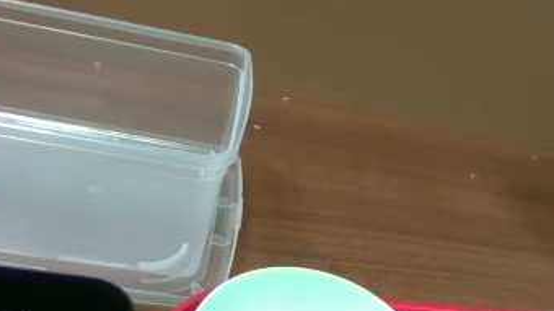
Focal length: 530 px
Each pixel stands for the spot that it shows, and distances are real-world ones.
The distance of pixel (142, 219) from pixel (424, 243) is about twenty-three centimetres.
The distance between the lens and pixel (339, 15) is fifty-eight centimetres.
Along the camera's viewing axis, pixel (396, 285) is thirty-eight centimetres out.
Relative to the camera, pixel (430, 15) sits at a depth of fifty-eight centimetres.
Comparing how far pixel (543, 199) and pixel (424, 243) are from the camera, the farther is pixel (543, 199).
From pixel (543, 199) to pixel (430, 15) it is twenty-three centimetres.
